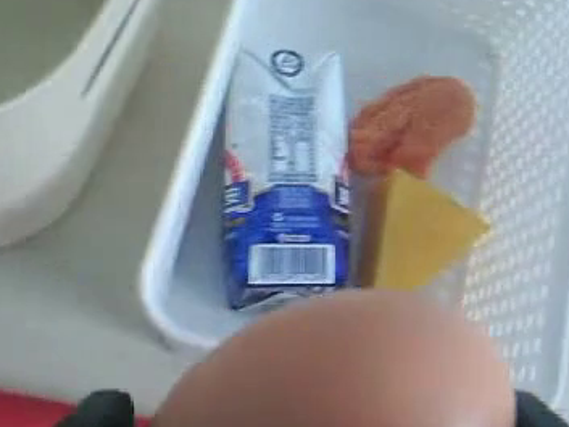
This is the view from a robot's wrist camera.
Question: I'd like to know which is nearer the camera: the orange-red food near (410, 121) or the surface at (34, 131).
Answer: the surface at (34, 131)

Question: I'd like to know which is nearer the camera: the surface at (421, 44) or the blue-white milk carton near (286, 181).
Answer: the blue-white milk carton near (286, 181)

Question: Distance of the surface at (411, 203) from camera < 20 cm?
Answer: no

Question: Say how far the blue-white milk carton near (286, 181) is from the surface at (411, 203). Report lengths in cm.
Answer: 5.8 cm

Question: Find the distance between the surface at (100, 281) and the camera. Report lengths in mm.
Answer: 337 mm

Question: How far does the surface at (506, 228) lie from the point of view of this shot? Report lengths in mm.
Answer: 338 mm

